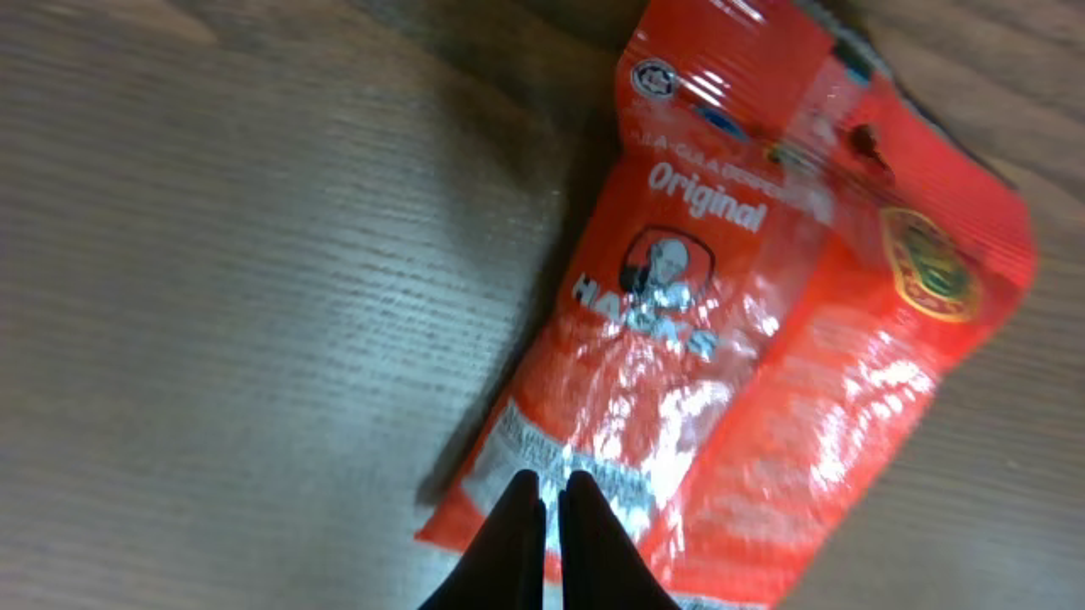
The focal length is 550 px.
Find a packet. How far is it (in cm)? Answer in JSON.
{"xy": [804, 261], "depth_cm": 11.1}
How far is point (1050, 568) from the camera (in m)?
0.20
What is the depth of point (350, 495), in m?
0.17
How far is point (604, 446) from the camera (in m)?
0.13
